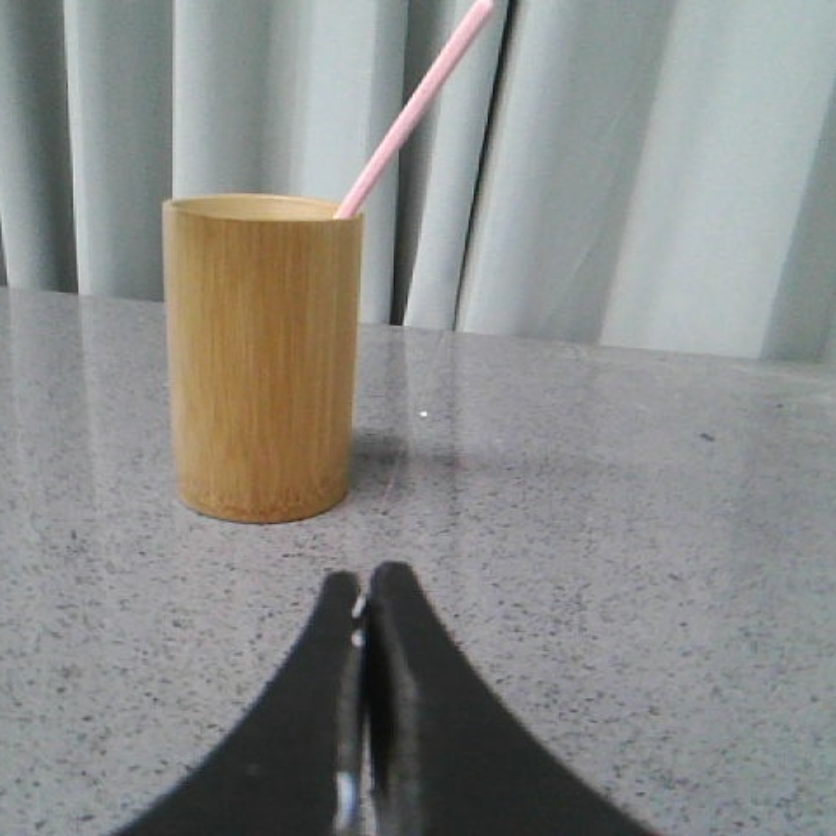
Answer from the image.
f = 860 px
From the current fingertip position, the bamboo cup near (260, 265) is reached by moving 4.4 cm left, 0.4 cm up and 22.0 cm forward.
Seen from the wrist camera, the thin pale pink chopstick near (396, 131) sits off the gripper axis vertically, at 5.0 cm up.
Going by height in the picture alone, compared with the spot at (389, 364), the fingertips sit lower.
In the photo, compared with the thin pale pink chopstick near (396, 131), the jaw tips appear lower.
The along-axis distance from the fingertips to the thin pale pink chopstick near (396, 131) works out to 25.3 cm.
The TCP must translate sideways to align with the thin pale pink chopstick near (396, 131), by 0.7 cm right.
